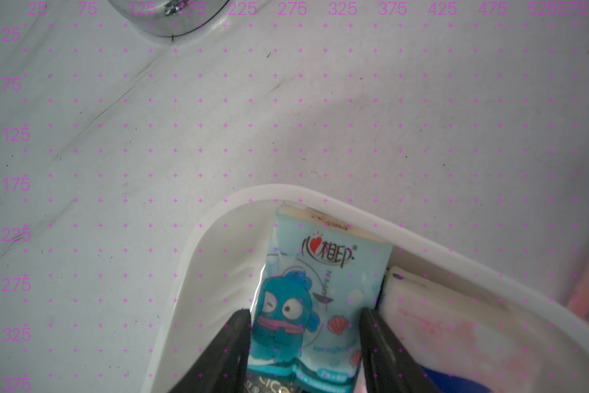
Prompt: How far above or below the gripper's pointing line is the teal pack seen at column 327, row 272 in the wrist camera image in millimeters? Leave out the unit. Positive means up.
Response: 22

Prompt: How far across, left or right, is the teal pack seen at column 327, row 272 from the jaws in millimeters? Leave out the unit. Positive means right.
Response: 7

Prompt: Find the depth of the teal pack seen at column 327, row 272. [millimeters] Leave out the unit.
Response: 89

